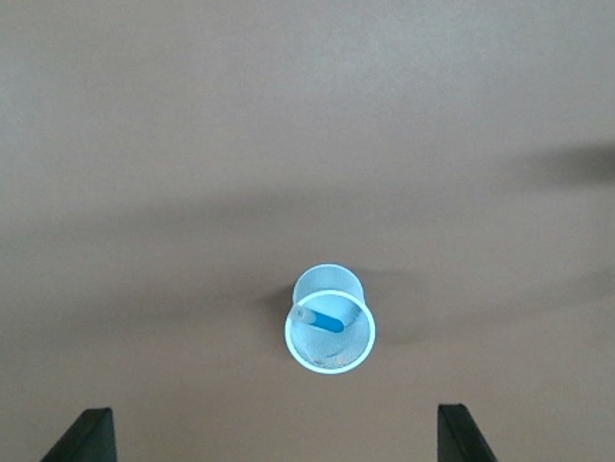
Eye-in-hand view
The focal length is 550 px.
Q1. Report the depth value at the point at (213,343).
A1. About 65.8 cm.

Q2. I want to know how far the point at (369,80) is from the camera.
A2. About 59.0 cm.

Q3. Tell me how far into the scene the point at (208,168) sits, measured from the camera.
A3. About 61.4 cm.

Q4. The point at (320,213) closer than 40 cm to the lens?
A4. No.

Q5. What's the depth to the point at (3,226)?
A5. About 63.2 cm.

